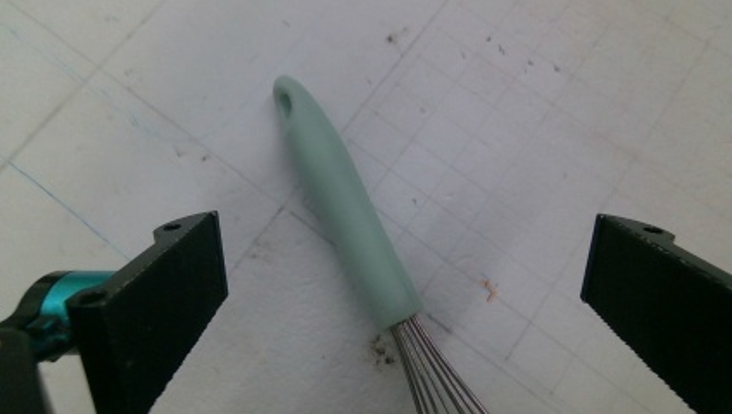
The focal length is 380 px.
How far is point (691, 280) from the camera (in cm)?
6.4
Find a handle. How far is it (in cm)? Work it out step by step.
Pixel: (346, 213)
Opposite edges: (281, 78), (400, 320)
Apparent size = sqrt((400 - 281)^2 + (320 - 78)^2) = 270 px
Physical size: about 12.9 cm
Distance = focal length * physical size / apparent size = 380 * 12.9 / 270 = 18.2 cm
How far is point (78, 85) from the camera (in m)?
0.20
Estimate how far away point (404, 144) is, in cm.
18.8
